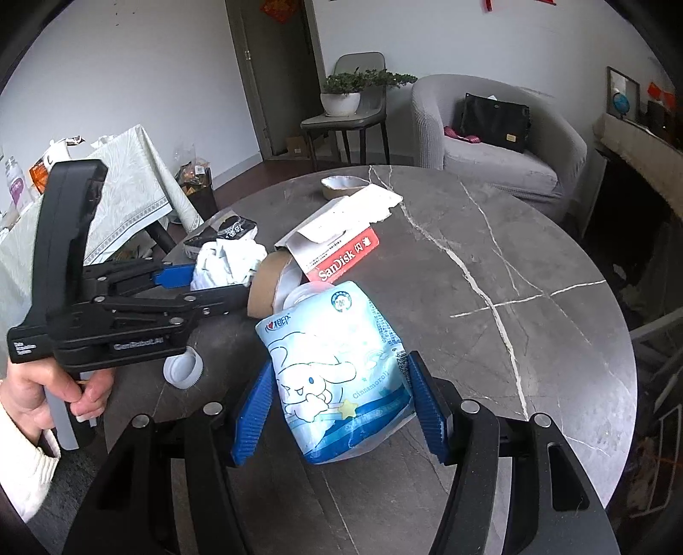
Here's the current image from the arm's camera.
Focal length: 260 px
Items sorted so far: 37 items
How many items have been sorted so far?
So far, 37 items have been sorted.
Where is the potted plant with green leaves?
The potted plant is on the seat of a chair.
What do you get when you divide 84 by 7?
Dividing 84 by 7 gives 12.
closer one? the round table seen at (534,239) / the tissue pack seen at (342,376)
Closer: the tissue pack
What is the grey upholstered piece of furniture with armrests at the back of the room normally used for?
Sitting on
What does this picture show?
A gripper with blue pads holds a blue and white soft pack over a dark marbled table in a living area, while a hand holds another gripper on the left.
